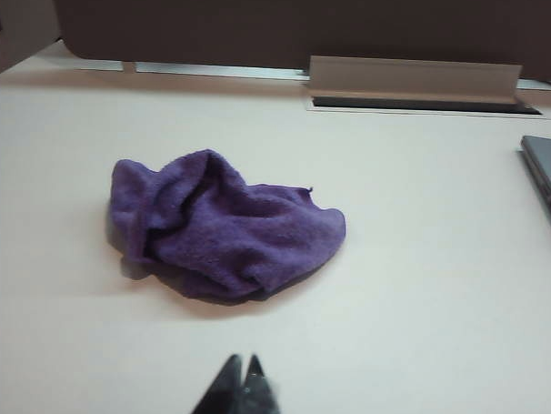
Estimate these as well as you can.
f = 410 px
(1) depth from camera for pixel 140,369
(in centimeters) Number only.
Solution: 25.0
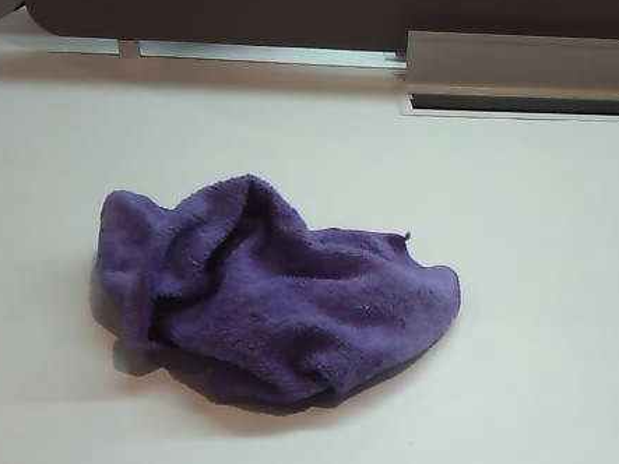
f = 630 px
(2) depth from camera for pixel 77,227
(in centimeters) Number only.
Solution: 44.0
